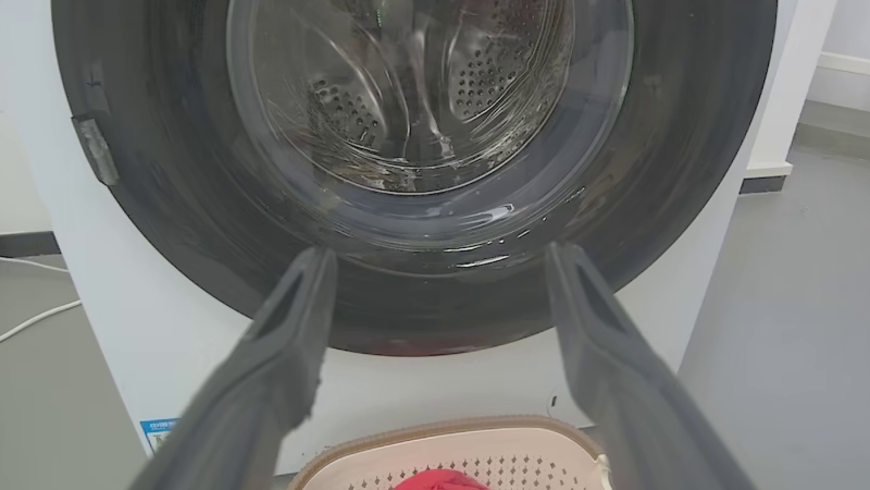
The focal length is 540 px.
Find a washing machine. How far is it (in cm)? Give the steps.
Position in the image: (398, 56)
Endpoints: (30, 159), (743, 159)
Apparent size = 743 - 30 = 713 px
Physical size ≈ 54.4 cm
Distance = focal length * physical size / apparent size = 540 * 54.4 / 713 = 41.2 cm
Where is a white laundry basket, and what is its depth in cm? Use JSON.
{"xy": [529, 455], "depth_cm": 54.8}
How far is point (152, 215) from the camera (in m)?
0.386
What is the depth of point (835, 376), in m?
0.798
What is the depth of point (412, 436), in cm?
52.2
